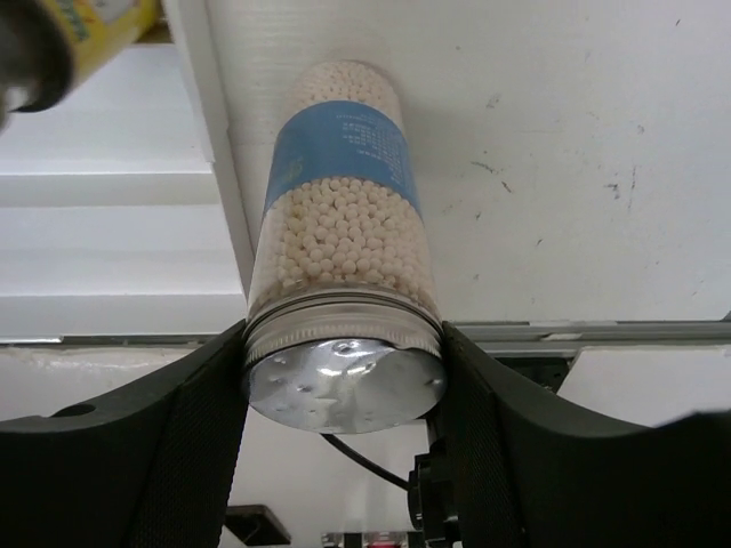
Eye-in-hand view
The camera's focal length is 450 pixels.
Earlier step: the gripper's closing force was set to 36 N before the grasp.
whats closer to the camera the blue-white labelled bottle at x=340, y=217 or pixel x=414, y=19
The blue-white labelled bottle at x=340, y=217.
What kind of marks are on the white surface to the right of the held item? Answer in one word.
Scratches
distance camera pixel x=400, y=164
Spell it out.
Seventeen centimetres.
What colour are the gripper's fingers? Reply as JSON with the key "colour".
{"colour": "black"}
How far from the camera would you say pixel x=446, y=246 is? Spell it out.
Thirty centimetres.
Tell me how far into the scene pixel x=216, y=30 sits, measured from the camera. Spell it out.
Twenty-one centimetres.
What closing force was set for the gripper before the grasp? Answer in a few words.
36 N
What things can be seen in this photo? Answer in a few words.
Jar of small beads, gripper fingers, yellow container, black cable, white surfaces
